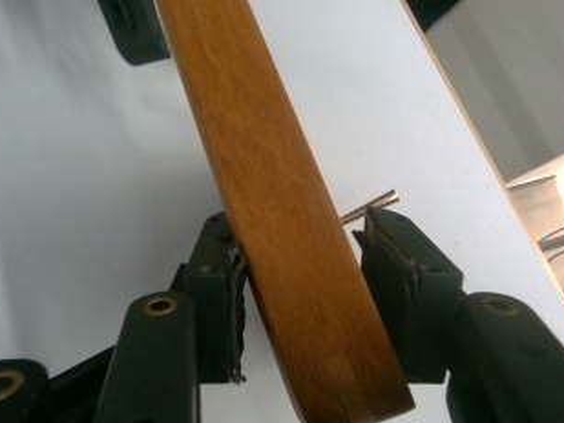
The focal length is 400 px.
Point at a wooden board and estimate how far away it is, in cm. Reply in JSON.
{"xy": [340, 369], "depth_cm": 7.5}
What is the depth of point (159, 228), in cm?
20.5
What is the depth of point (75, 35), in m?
0.224
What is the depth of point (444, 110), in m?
0.427
